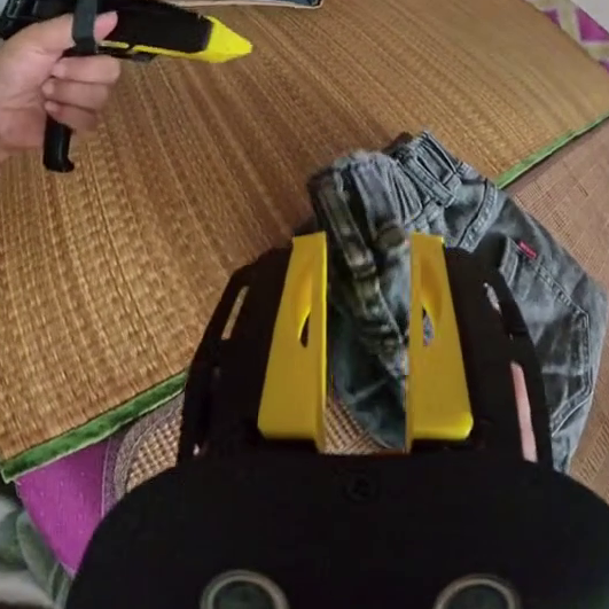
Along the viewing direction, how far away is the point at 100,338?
20.8 inches

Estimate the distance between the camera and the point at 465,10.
41.5 inches

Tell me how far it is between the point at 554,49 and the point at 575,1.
24.7 inches

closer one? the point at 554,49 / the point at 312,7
the point at 312,7

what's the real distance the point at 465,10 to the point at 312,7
35.3 inches

